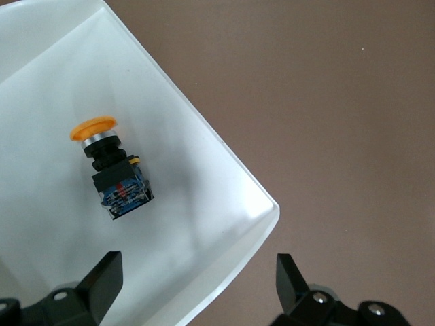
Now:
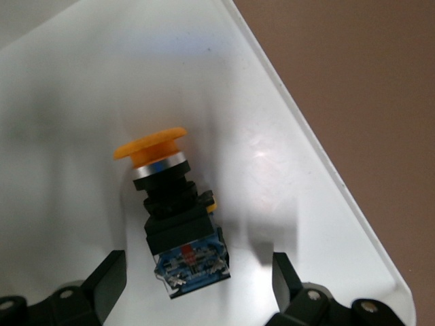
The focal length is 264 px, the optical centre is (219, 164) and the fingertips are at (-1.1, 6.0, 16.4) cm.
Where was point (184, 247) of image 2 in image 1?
[117, 185]
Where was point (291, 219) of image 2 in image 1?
[195, 167]
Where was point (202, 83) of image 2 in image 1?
[125, 90]
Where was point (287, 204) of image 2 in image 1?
[190, 158]
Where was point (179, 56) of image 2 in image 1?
[110, 75]
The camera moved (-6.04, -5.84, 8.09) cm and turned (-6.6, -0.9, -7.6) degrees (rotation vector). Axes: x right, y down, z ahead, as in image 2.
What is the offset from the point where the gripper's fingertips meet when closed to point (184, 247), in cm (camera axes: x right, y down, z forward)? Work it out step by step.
Match in image 1: (117, 185)
Lens distortion: small
With the camera's turn undone = (117, 185) rotated by (6.6, 0.9, 7.6) degrees = (122, 141)
Shift in y = 141 - 247 = -106 px
Pixels from centre = 141 - 164 = -23 px
Depth = (focal length * move down - pixels from centre * move ahead) / shift = (264 * (-5.84) - (-23) * 8.09) / (-106) = (-1541.76 - (-186.07)) / (-106) = -1355.69 / (-106) = 12.8 cm
Right of the camera = (x - centre x) * depth / focal length = (184 - 219) * 12.8 / 264 = -1.7 cm
Down from the camera = (y - centre y) * depth / focal length = (247 - 164) * 12.8 / 264 = 4.0 cm
From the fingertips = (right, down, depth) - fingertips = (-1.7, 4.0, 12.8) - (-1.1, 6.0, 16.4) = (-0.6, -2.0, -3.6) cm
Is that point where the fingertips would close? no
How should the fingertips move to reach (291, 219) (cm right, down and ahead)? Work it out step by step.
Match in image 1: (195, 167)
Lens distortion: small
With the camera's turn undone = (195, 167) rotated by (6.6, 0.9, 7.6) degrees = (201, 134)
Shift in x = 201 - 291 = -90 px
Pixels from centre = 201 - 219 = -18 px
Depth = (focal length * move right - pixels from centre * move ahead) / shift = (264 * (-6.04) - (-18) * 8.09) / (-90) = (-1594.56 - (-145.62)) / (-90) = -1448.94 / (-90) = 16.1 cm
Right of the camera = (x - centre x) * depth / focal length = (291 - 219) * 16.1 / 264 = 4.4 cm
Down from the camera = (y - centre y) * depth / focal length = (219 - 164) * 16.1 / 264 = 3.4 cm
From the fingertips = (right, down, depth) - fingertips = (4.4, 3.4, 16.1) - (-1.1, 6.0, 16.4) = (5.5, -2.6, -0.3) cm
Is that point where the fingertips would close? no
